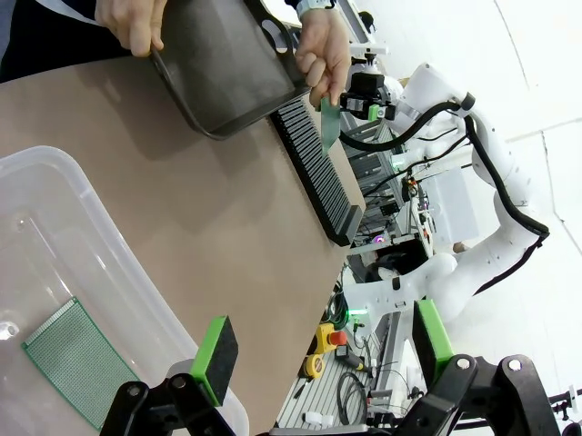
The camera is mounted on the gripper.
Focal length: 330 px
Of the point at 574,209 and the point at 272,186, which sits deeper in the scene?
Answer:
The point at 574,209
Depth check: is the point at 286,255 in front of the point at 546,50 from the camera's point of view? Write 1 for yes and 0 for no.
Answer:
1
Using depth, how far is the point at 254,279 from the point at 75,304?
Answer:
Roughly 0.300m
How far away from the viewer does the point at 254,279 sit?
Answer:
Roughly 0.530m
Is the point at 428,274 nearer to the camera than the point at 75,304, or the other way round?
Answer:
The point at 75,304
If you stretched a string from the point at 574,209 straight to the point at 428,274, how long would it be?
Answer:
Roughly 4.516m
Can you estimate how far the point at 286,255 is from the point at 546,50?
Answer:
Roughly 4.385m
